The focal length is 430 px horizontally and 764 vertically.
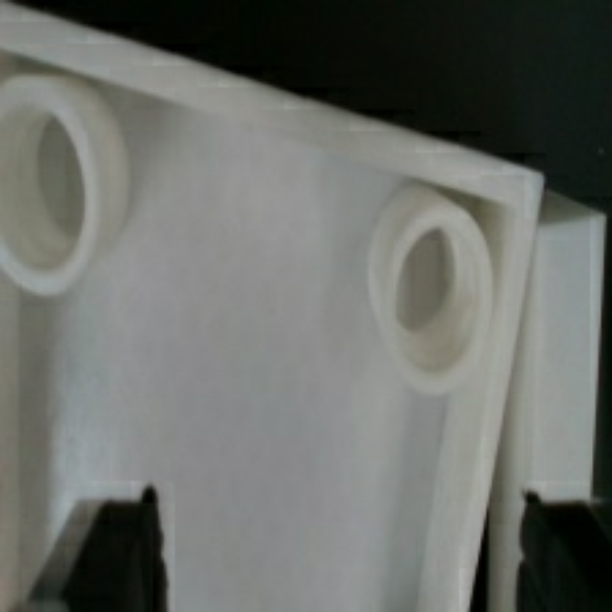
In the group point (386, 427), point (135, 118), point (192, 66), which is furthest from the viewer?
point (386, 427)

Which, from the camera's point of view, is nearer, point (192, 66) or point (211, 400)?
point (192, 66)

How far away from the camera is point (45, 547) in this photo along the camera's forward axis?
16.1cm

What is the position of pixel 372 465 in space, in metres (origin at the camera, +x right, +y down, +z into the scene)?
(0.024, 0.035, 0.165)

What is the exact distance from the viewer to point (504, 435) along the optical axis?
15.3 centimetres

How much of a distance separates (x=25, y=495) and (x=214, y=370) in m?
0.074

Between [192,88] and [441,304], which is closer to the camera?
[192,88]

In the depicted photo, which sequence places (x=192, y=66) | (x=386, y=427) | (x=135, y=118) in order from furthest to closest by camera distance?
(x=386, y=427)
(x=135, y=118)
(x=192, y=66)

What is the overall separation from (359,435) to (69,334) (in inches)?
4.13

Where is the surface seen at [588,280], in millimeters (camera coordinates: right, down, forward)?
(84, -4, 131)

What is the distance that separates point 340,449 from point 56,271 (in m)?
0.099

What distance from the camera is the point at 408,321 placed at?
155 millimetres

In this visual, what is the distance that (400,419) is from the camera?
16.2 cm

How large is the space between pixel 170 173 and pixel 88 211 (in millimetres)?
30

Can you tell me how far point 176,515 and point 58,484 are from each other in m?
0.042

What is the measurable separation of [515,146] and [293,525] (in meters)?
0.112

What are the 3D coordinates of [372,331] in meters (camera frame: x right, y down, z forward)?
(0.023, 0.006, 0.156)

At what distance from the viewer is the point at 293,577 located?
0.170m

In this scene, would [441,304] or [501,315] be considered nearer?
[501,315]

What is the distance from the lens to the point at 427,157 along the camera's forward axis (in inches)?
4.78

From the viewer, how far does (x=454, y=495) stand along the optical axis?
15.3 centimetres

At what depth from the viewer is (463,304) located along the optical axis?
14.0cm

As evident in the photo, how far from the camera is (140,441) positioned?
0.158 metres
